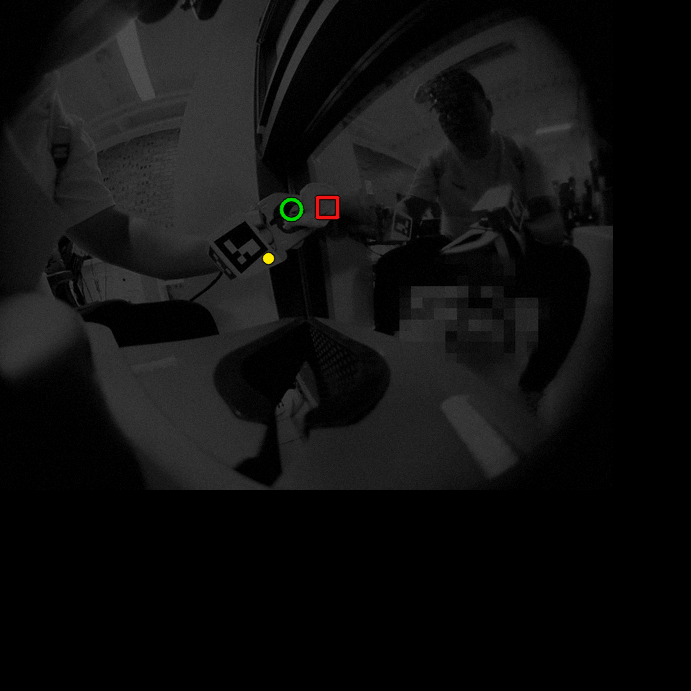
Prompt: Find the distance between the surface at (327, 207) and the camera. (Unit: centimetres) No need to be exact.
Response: 23 centimeters.

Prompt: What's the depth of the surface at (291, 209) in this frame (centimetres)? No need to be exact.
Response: 24 centimeters.

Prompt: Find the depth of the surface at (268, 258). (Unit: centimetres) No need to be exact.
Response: 19 centimeters.

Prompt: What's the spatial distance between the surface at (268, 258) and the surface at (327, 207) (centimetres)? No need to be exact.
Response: 12 centimeters.

